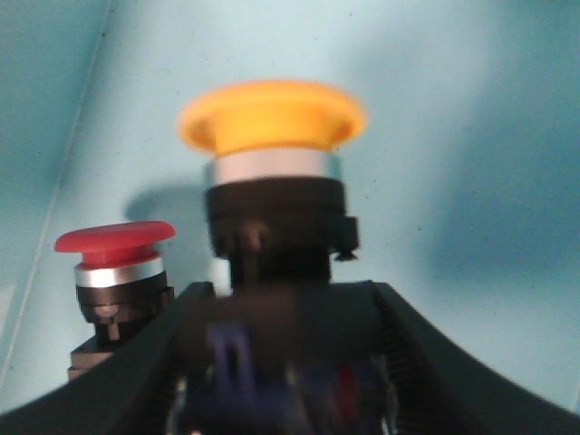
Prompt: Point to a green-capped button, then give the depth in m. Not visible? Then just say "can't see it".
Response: can't see it

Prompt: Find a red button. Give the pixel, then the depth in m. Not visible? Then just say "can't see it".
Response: column 116, row 272, 0.152 m

